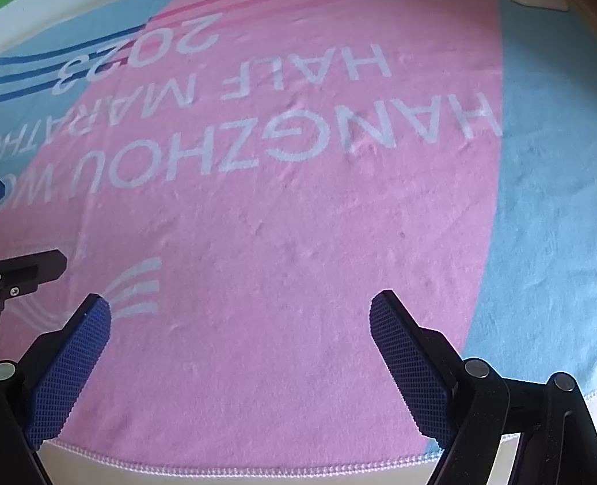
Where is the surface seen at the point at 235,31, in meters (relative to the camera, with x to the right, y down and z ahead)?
(-0.059, -0.216, 0.314)

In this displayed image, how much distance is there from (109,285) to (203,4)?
13.60 inches

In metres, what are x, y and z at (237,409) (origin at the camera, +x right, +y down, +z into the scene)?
(-0.032, 0.098, 0.188)

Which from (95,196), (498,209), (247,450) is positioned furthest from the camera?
(95,196)

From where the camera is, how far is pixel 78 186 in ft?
0.85

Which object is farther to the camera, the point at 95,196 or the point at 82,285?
the point at 95,196

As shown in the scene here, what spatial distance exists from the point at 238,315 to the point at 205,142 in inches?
5.40

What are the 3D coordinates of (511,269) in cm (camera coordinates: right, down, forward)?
(14.0, 2.1, 20.0)

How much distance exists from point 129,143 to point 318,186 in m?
0.17

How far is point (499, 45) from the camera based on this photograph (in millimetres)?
274

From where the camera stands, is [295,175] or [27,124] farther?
[27,124]

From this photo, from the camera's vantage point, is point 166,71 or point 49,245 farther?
point 166,71

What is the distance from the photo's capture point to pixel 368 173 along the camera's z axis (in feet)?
0.78

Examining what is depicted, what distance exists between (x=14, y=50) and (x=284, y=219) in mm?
597

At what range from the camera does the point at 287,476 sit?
17.1 centimetres

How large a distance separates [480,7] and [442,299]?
0.34 m

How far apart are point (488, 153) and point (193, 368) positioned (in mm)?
251

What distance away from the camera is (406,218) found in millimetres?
221

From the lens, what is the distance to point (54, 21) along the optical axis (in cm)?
41.3

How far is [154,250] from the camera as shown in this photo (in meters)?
0.23

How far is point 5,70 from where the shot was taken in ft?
1.24

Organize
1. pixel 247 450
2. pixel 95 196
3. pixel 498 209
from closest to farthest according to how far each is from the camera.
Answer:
pixel 247 450, pixel 498 209, pixel 95 196

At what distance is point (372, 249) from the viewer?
21.6cm
